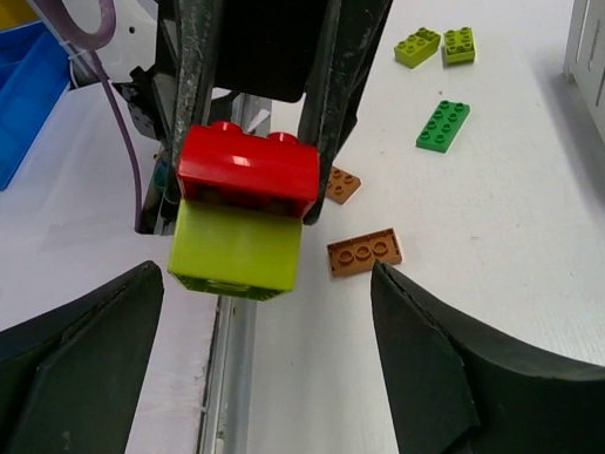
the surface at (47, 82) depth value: 80 cm
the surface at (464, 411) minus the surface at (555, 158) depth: -35 cm
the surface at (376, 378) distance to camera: 36 cm
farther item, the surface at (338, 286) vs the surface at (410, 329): the surface at (338, 286)
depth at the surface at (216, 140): 11 cm
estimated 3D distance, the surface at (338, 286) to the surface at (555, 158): 23 cm
